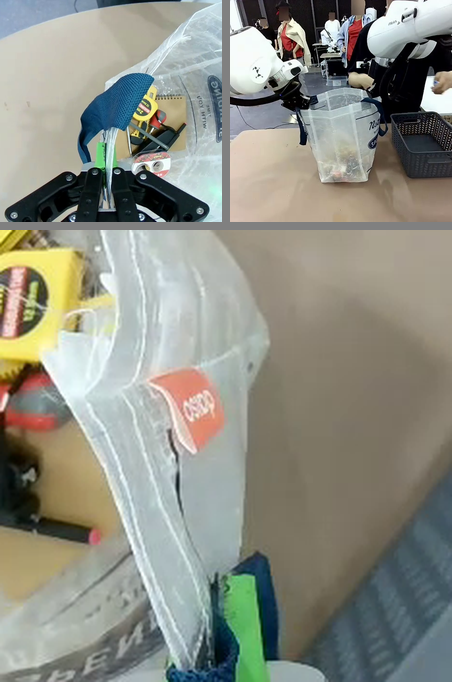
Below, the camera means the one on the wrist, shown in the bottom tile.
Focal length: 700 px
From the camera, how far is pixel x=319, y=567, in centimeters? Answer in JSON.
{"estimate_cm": 35.7}
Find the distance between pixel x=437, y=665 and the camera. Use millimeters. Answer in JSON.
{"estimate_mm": 364}
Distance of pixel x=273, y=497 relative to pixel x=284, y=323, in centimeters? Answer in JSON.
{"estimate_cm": 8.7}
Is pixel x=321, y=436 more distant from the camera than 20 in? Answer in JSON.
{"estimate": false}
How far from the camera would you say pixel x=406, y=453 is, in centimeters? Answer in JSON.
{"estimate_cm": 35.2}
